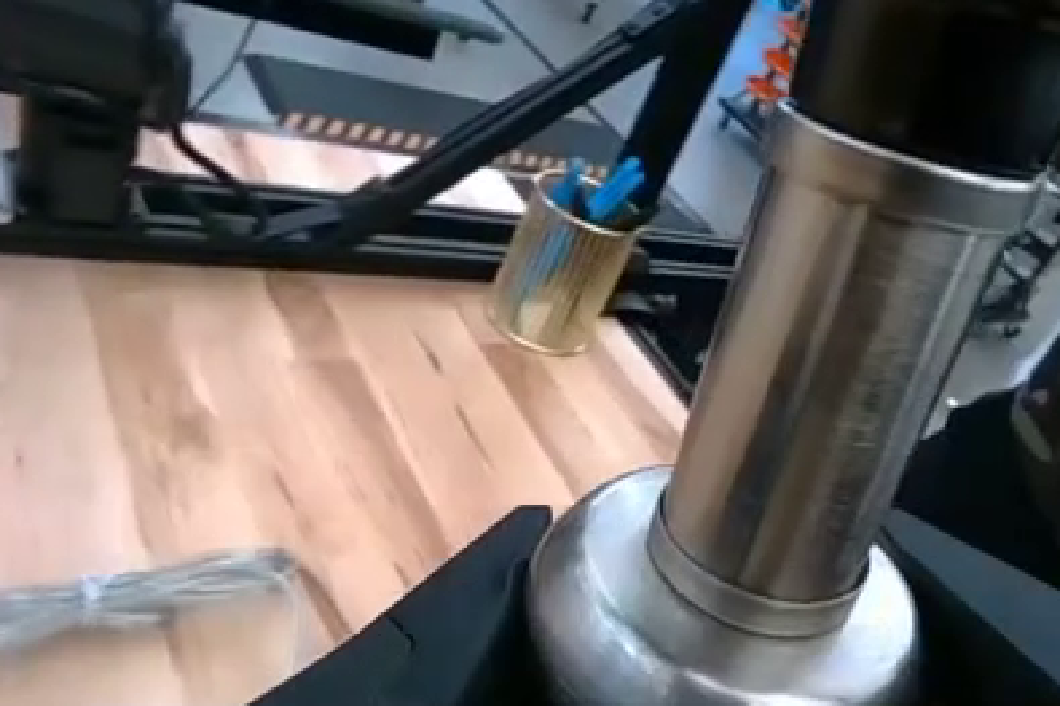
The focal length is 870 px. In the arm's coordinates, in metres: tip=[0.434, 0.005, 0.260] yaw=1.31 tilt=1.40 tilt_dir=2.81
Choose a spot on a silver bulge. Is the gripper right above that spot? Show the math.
Silver bulge: pixel (720, 685)
Spot straight below the gripper: below the image
Error right in the image ≈ -0.009 m
Error up in the image ≈ -0.035 m (as if seen from straight overhead; perspective puts the point's pixel above the landing spot)
Image right, in the arm's axes = (cos(yaw), sin(yaw)) = (cos(1.31), sin(1.31)) = (0.258, 0.966)
Image up, in the arm's axes = (-sin(yaw), cos(yaw)) = (-0.966, 0.258)
Move = error right × image right + error up × image up = -0.009 × (0.258, 0.966) + (-0.035) × (-0.966, 0.258) = (0.031, -0.018) m
Target = tip + move = (0.434, 0.005) + (0.031, -0.018) = (0.465, -0.013) m
Length of the move = √(0.031² + (-0.018)²) = 0.036 m
Lined up (within 0.02 m)? 0.036 ≥ 0.02, so no
